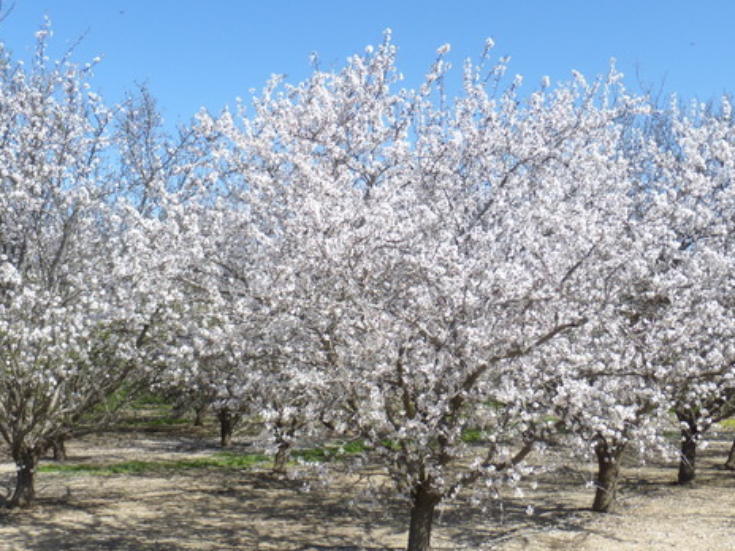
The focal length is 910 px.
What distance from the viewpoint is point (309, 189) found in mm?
10106

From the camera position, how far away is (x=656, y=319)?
1047 centimetres

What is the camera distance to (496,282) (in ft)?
27.0

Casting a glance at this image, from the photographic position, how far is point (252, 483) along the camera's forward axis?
15.5 meters

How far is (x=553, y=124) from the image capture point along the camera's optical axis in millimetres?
12110

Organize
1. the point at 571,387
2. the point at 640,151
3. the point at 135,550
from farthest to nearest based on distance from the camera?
1. the point at 640,151
2. the point at 135,550
3. the point at 571,387

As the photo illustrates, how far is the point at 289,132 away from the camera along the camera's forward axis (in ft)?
38.5

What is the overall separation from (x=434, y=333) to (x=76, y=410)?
6087 millimetres

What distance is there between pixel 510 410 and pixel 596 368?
3.33 ft

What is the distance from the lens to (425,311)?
8.38 meters

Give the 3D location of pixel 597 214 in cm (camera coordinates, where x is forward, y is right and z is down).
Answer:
(981, 243, -63)

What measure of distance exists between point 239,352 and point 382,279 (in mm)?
2136

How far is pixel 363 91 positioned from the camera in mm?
12030

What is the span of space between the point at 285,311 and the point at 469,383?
78.0 inches

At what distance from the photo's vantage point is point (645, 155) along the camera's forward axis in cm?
1601

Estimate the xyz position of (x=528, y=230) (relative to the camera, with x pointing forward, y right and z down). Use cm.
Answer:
(910, 158, -44)

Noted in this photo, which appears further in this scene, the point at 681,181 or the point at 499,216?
the point at 681,181

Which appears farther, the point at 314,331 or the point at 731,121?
the point at 731,121

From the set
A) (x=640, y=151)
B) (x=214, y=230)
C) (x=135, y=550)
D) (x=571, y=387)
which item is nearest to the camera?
(x=571, y=387)

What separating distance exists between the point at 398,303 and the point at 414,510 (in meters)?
2.34

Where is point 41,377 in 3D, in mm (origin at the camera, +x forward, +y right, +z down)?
(11298, -4129, 1292)

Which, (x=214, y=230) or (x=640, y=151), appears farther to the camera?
(x=640, y=151)

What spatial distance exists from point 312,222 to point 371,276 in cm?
77
